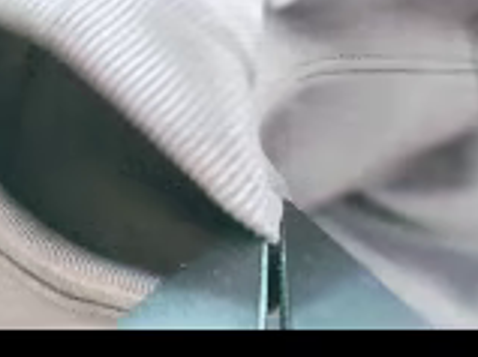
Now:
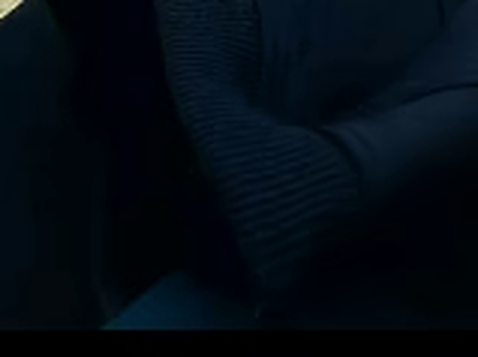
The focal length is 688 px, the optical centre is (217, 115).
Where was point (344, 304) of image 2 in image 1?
on the gripper
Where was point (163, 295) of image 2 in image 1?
on the gripper
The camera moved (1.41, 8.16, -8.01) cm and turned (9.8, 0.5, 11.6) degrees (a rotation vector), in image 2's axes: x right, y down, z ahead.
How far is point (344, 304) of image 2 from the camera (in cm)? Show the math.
Same point in image 1: it moves with the camera, so can't triangulate
Estimated depth ≈ 11.1 cm
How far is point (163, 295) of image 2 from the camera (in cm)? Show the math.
Same point in image 1: it moves with the camera, so can't triangulate
Estimated depth ≈ 11.3 cm
